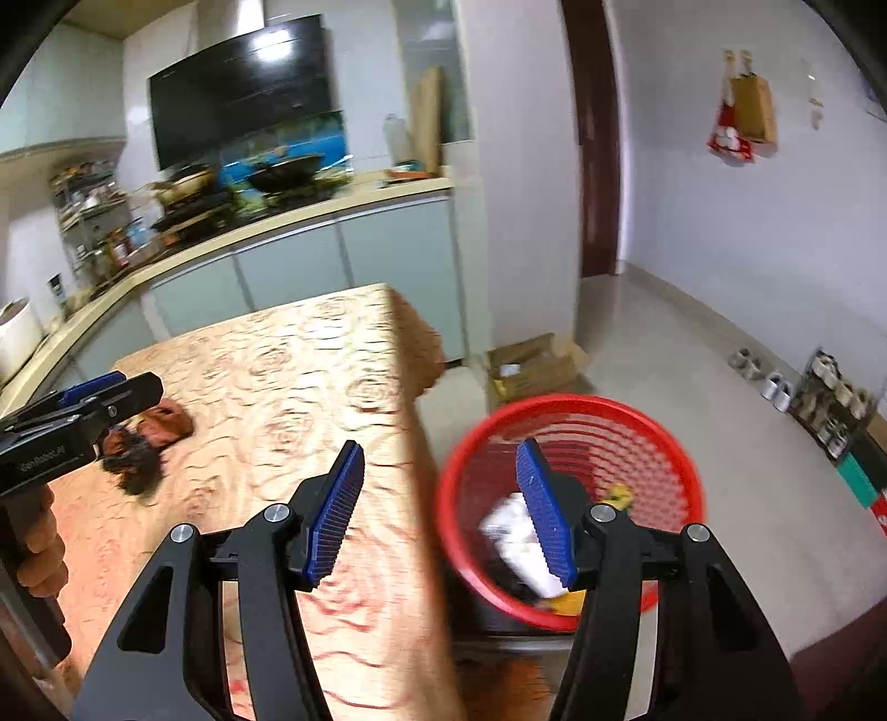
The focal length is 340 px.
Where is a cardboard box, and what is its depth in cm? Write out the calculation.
Location: (546, 364)
Opposite edges: (487, 379), (588, 355)
Span in pixels = sqrt((588 - 487)^2 + (379 - 355)^2) = 104 px
Actual span ≈ 34.0 cm
Distance = focal length * actual span / span in pixels = 340 * 34.0 / 104 = 111.2 cm
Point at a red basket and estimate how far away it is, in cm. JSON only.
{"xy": [596, 439], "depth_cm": 29.9}
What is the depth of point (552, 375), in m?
1.024
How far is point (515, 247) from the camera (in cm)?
92.3
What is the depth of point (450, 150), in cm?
91.6
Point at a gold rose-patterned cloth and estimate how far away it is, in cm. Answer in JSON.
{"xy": [275, 386], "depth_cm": 35.6}
